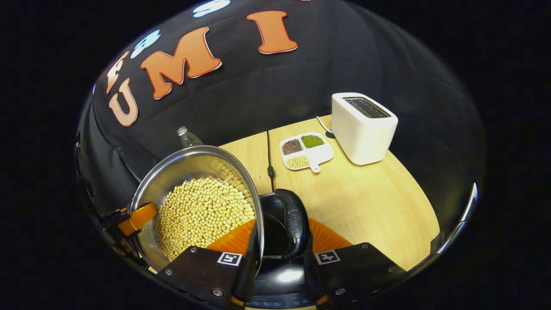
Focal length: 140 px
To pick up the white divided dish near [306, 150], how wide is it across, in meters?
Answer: 0.154 meters
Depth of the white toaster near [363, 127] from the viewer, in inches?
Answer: 9.6 inches
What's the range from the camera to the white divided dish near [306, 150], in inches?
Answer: 16.0 inches
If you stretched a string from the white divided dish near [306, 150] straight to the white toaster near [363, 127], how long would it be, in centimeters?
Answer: 19.4 centimeters
